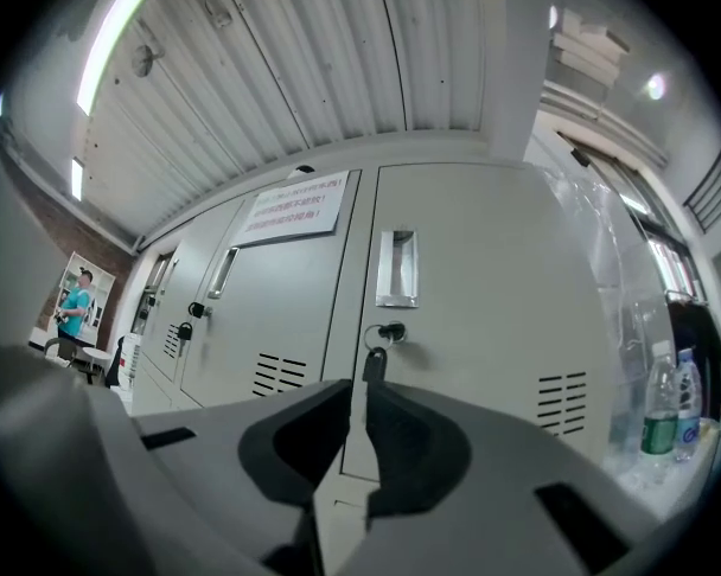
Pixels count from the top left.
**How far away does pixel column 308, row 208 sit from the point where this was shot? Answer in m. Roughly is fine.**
The camera is 0.27 m from pixel column 308, row 208.

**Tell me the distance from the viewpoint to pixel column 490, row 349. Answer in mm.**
Its depth is about 134 mm.

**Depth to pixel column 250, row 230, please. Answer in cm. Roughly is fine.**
It's roughly 29 cm from the lens.

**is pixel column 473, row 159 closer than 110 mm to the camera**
No

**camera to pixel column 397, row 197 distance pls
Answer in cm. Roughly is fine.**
Approximately 24 cm.

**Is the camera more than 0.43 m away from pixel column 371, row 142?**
Yes

